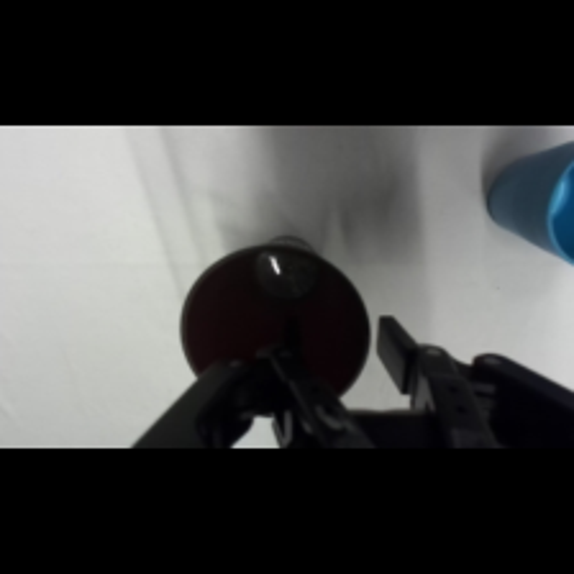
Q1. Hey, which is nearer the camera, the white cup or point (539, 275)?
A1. No white cup in view.

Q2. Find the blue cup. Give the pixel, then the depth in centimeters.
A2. (539, 198), 17.8 cm

